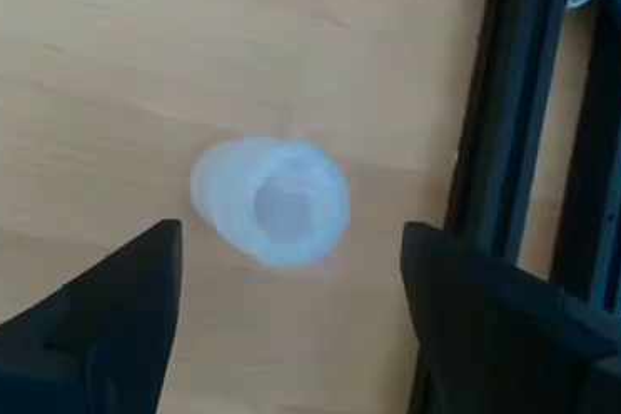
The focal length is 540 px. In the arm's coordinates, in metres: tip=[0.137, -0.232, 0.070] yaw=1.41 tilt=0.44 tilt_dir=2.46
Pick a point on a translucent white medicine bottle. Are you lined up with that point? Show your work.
Translucent white medicine bottle: at (269, 197)
Spot straight below the gripper: (262, 235)
Gap right in the picture ≈ 0.002 m
Gap up in the picture ≈ 0.009 m
Picture right, in the arm's axes = (cos(yaw), sin(yaw)) = (cos(1.41), sin(1.41)) = (0.160, 0.987)
Picture up, in the arm's axes = (-sin(yaw), cos(yaw)) = (-0.987, 0.160)
Move = gap right × picture right + gap up × picture up = 0.002 × (0.160, 0.987) + 0.009 × (-0.987, 0.160) = (-0.009, 0.003) m
Goal = tip + move = (0.137, -0.232) + (-0.009, 0.003) = (0.128, -0.229) m
Distance to move = √((-0.009)² + 0.003²) = 0.009 m
Lined up (within 0.02 m)? 0.009 < 0.02, so yes
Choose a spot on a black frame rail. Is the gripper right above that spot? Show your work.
Black frame rail: at (511, 107)
Spot straight below the gripper: (262, 235)
Gap right in the picture ≈ 0.109 m
Gap up in the picture ≈ 0.039 m
Picture right, in the arm's axes = (cos(yaw), sin(yaw)) = (cos(1.41), sin(1.41)) = (0.160, 0.987)
Picture up, in the arm's axes = (-sin(yaw), cos(yaw)) = (-0.987, 0.160)
Move = gap right × picture right + gap up × picture up = 0.109 × (0.160, 0.987) + 0.039 × (-0.987, 0.160) = (-0.021, 0.114) m
Goal = tip + move = (0.137, -0.232) + (-0.021, 0.114) = (0.116, -0.118) m
Distance to move = √((-0.021)² + 0.114²) = 0.116 m
Lined up (within 0.02 m)? 0.116 ≥ 0.02, so no
